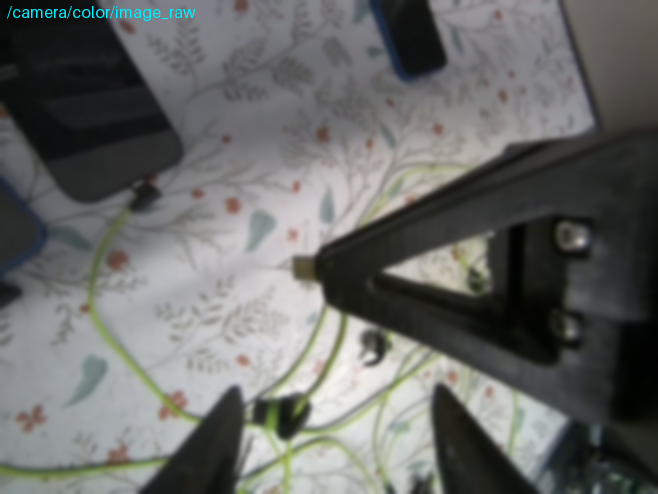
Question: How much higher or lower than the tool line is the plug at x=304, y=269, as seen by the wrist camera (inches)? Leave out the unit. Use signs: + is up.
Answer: 1.4

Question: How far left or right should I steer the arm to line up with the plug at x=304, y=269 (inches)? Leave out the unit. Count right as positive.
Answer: -0.4

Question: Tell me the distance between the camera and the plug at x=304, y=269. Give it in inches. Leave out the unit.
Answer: 3.7

